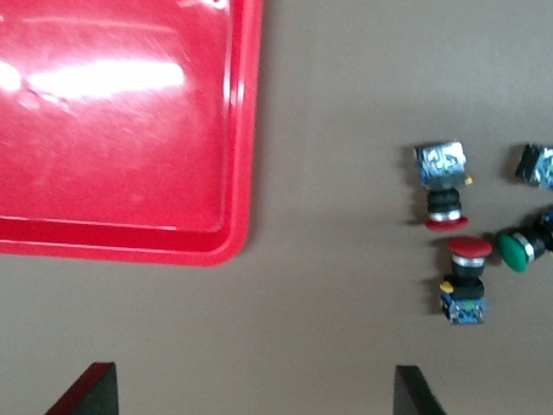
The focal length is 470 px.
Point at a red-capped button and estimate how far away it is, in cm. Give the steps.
Position in the image: (467, 246)
Endpoints: (449, 247), (491, 247)
Apparent span = 491 - 449 = 42 px
Actual span ≈ 3.8 cm
Depth = focal length · actual span / apparent span = 470 · 3.8 / 42 = 42.5 cm
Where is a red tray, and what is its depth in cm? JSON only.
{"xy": [75, 62], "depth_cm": 39.9}
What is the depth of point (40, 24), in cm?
39.1
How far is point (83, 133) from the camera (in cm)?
41.4
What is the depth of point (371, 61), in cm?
41.1
